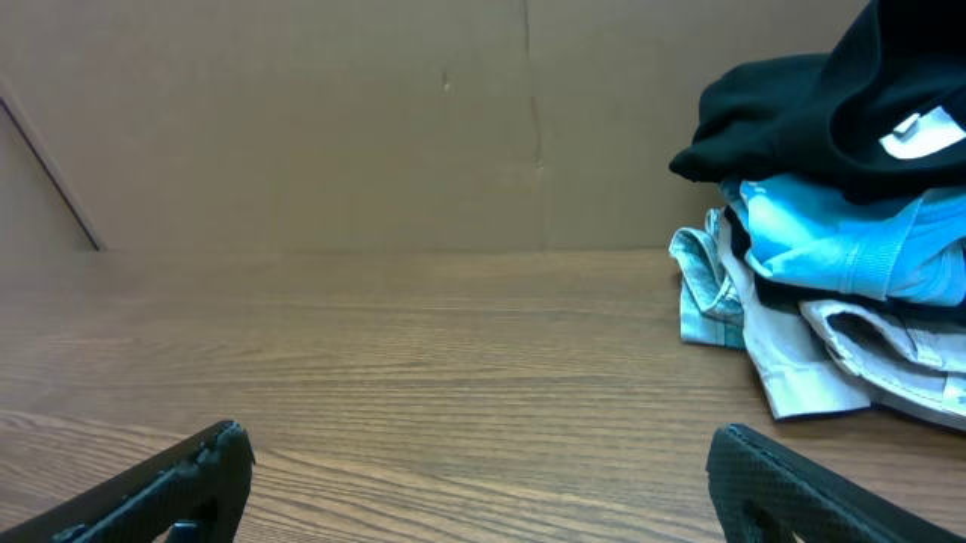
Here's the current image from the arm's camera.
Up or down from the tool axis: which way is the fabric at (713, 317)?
Down
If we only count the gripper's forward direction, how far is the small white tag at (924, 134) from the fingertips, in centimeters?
20.9 cm
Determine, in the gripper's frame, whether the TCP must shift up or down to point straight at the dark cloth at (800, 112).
Up
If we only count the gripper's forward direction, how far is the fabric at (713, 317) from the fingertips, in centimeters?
27.4 cm
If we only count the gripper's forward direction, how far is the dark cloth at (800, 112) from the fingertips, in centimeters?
24.1 cm
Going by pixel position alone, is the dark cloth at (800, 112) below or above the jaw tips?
Above
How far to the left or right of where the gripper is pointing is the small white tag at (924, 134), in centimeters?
24.9 cm to the right
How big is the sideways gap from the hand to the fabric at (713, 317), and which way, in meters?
0.188 m to the right
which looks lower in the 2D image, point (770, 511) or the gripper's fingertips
Point (770, 511)
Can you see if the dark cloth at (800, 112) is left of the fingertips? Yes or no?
No
